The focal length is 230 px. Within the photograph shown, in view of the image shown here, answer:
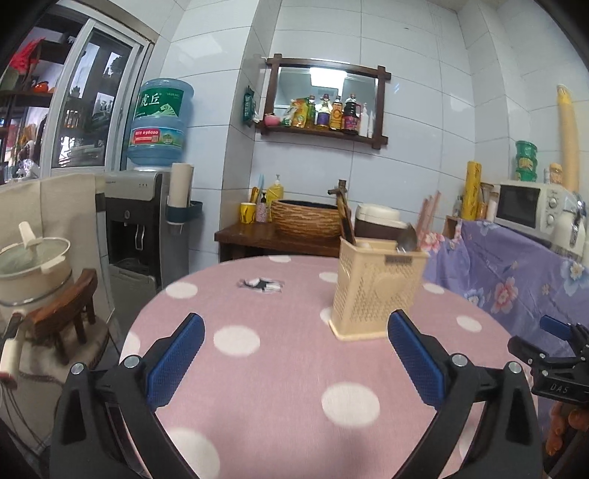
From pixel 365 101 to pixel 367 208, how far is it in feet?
2.639

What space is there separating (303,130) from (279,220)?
0.570 m

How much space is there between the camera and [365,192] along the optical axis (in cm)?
130.1

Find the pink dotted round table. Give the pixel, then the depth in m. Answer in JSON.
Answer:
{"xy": [276, 370], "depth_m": 0.263}

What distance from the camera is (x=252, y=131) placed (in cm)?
123.1

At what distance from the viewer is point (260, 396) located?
0.217m

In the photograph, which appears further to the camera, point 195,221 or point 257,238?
point 195,221

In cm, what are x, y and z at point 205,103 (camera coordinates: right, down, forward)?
(-41.9, -64.4, 88.1)

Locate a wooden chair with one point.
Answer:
(64, 315)

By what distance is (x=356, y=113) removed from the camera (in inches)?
43.61

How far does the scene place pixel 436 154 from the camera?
1.189m

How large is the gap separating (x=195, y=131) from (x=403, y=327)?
1.116m

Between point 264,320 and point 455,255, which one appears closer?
point 264,320

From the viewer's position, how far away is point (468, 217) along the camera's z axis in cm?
104.2

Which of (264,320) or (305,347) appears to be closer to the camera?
(305,347)

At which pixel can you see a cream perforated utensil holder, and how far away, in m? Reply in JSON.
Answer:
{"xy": [376, 290], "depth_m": 0.323}

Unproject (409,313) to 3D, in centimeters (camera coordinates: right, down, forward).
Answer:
(25.2, 16.0, 43.5)

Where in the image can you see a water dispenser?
(146,228)

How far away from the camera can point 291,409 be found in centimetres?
20.3

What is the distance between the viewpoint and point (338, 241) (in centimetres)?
100.6

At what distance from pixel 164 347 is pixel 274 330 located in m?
0.300
